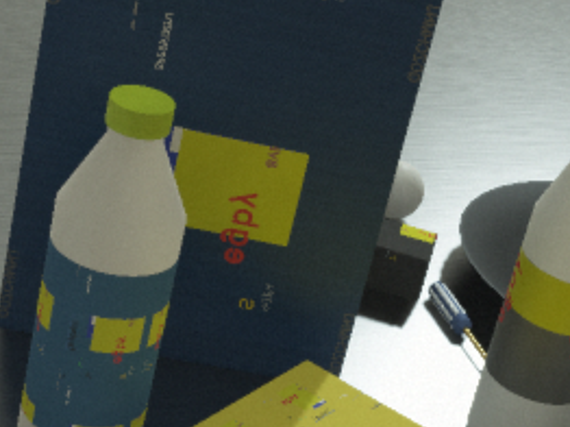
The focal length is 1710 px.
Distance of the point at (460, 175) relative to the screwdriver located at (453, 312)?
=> 22.7 cm
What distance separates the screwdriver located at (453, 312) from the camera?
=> 105.1 cm
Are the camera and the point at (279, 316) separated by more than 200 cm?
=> no
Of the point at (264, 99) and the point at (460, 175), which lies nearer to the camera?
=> the point at (264, 99)
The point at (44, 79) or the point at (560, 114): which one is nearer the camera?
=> the point at (44, 79)
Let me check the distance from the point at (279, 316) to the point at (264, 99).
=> 13.0 cm
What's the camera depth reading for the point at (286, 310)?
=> 94.2 cm
